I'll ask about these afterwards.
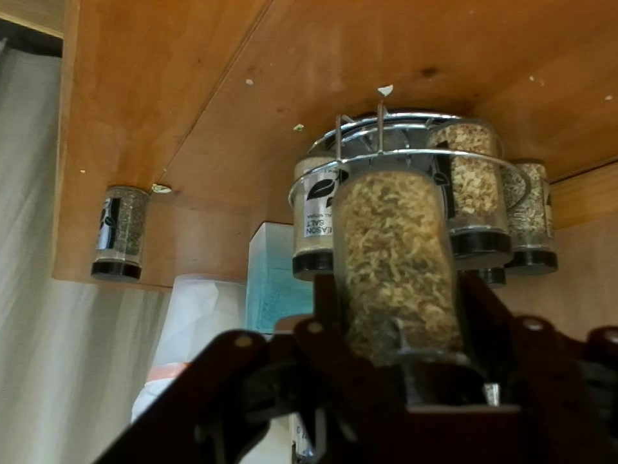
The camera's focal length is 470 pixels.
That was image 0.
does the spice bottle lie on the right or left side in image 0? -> left
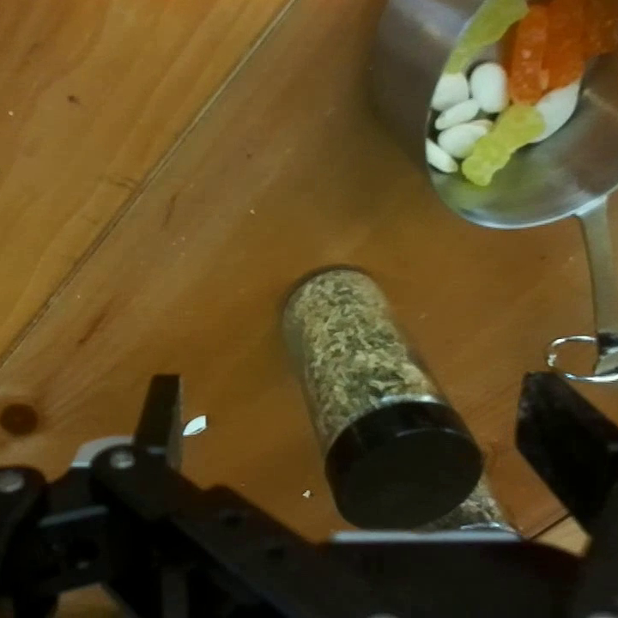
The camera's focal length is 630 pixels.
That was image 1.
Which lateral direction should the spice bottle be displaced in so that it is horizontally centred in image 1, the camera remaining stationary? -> left
